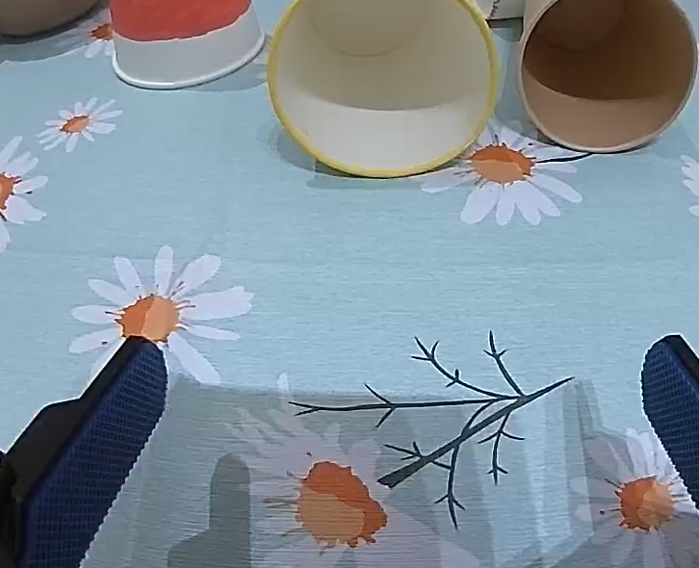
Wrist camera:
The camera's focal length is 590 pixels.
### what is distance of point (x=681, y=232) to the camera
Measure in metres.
0.183

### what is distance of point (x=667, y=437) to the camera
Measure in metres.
0.099

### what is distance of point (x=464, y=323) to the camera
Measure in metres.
0.166

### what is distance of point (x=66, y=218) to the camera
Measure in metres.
0.196

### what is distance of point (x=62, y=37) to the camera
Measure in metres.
0.287

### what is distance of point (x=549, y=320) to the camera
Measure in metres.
0.165

